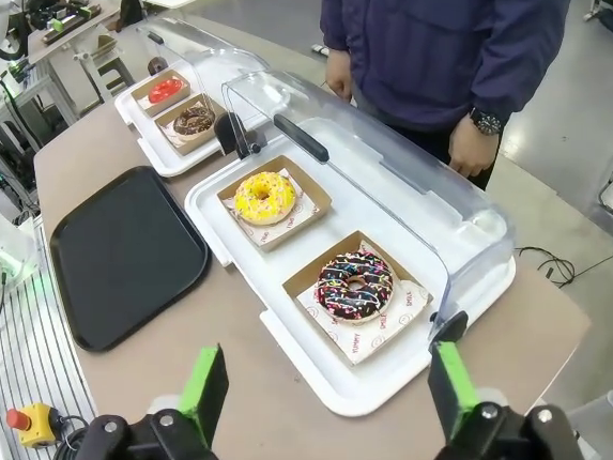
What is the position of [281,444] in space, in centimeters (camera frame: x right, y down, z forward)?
(-2.7, 23.8, 38.9)

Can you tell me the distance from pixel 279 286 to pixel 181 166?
326 millimetres

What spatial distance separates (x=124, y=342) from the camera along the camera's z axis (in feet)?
1.714

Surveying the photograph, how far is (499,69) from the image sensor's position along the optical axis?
487mm

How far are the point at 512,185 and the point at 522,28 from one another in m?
1.136

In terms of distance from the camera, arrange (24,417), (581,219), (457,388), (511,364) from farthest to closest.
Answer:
1. (581,219)
2. (24,417)
3. (511,364)
4. (457,388)

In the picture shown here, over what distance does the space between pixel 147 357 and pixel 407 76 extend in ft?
1.998

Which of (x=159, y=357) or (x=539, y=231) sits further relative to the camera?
(x=539, y=231)

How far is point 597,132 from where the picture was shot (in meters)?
1.467

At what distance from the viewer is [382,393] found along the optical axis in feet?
1.252

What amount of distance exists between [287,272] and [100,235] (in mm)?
396

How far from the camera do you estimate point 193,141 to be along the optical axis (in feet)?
2.348

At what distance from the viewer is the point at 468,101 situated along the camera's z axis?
0.610 metres

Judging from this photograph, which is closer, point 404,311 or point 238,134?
point 404,311

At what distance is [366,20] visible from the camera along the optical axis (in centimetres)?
61.0

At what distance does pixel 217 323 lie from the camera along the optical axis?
0.505 meters

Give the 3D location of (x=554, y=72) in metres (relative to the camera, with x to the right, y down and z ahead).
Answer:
(1.416, -0.909, 1.788)

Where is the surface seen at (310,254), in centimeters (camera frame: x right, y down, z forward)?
(0.6, 3.2, 52.1)

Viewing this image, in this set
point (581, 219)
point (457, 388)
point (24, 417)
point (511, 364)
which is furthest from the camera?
point (581, 219)

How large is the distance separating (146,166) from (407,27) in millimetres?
557

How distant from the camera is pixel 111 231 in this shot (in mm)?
665

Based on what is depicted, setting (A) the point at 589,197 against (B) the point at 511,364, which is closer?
(B) the point at 511,364

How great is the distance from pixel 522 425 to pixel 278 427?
37.2 centimetres
